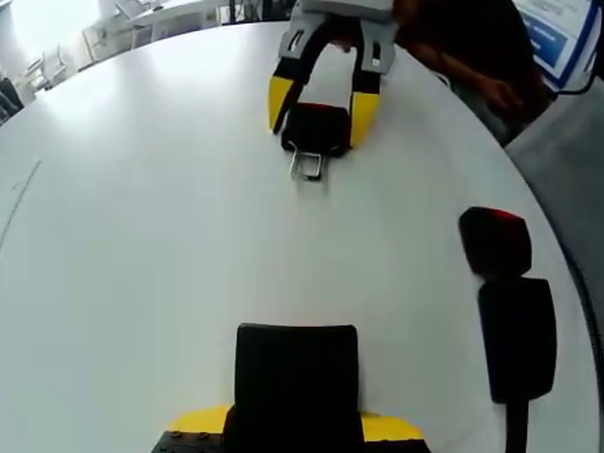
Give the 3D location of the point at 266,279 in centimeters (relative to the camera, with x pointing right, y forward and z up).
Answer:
(-2.0, 14.9, -2.9)

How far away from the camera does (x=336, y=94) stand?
0.889 feet

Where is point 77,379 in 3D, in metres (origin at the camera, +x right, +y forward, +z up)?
(-0.137, 0.105, -0.084)

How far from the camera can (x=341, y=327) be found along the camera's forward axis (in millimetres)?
101

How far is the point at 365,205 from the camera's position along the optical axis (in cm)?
18.2

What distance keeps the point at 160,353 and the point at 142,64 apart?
486 millimetres

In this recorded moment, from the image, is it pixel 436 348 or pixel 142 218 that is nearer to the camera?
pixel 436 348

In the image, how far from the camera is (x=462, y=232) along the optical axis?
0.171 metres

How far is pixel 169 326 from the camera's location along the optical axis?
13.0cm

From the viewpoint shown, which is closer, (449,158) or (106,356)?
(106,356)

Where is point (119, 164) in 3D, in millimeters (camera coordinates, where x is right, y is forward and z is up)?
(-161, 206, 64)

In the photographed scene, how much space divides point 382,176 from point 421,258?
0.230ft

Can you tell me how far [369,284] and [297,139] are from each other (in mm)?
114

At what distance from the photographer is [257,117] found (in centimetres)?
23.8

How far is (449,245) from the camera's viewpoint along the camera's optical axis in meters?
0.169

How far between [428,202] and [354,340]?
132 mm

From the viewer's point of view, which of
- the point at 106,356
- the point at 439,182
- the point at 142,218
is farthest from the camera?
the point at 439,182

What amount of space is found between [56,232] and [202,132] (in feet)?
0.509

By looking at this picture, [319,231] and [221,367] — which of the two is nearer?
[221,367]

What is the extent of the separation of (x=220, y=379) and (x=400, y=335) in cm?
9.7

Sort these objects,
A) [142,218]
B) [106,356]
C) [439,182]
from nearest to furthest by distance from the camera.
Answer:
[106,356]
[142,218]
[439,182]

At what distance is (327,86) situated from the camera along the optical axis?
0.924 ft

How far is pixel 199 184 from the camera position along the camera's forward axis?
0.189 metres
